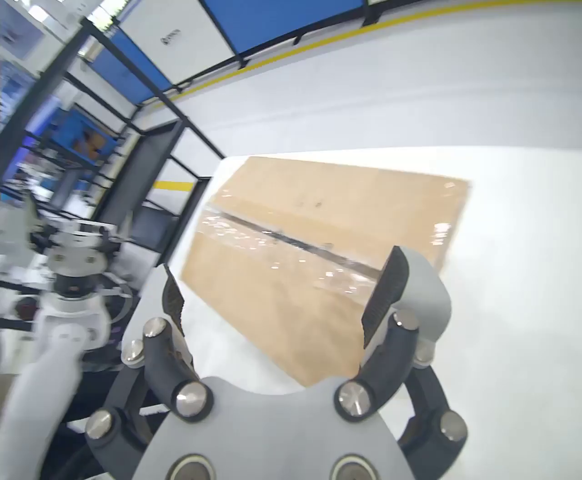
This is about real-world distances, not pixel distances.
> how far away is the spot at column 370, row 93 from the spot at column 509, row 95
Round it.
75 cm
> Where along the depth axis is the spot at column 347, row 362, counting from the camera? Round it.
19 cm
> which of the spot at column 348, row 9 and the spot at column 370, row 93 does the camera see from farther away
the spot at column 348, row 9
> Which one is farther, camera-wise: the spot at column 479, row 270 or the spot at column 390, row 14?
the spot at column 390, row 14
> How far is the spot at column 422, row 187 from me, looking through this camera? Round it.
21 cm
